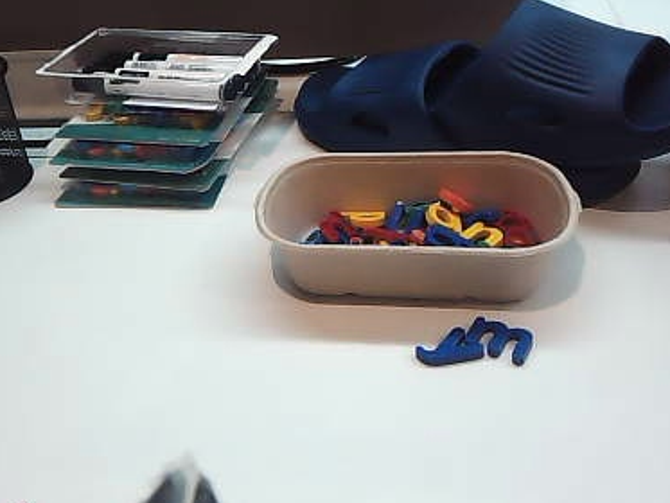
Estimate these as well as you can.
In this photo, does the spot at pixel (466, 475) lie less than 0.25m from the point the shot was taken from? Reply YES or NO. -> NO
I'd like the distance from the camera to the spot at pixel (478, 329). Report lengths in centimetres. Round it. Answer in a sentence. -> Along the camera's viewing axis, the spot at pixel (478, 329) is 47cm out.
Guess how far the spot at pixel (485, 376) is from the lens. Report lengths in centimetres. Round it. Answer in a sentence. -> The range from the camera to the spot at pixel (485, 376) is 45cm.
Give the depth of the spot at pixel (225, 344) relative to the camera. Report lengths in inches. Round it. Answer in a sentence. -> The spot at pixel (225, 344) appears at a camera distance of 19in.
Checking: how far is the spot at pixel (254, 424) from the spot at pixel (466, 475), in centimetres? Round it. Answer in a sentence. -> The 3D distance between the spot at pixel (254, 424) and the spot at pixel (466, 475) comes to 11cm.
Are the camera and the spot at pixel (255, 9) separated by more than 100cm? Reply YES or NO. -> NO
